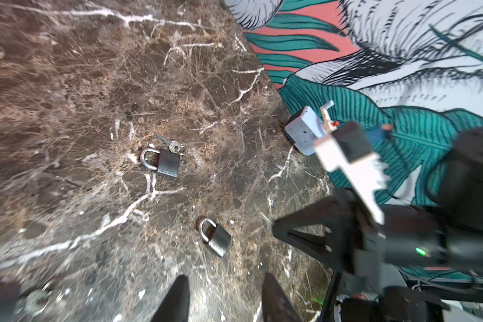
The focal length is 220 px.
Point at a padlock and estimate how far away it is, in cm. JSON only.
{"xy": [168, 164], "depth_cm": 29.0}
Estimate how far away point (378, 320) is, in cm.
32.7
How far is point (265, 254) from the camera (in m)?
0.358
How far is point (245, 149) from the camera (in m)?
0.406
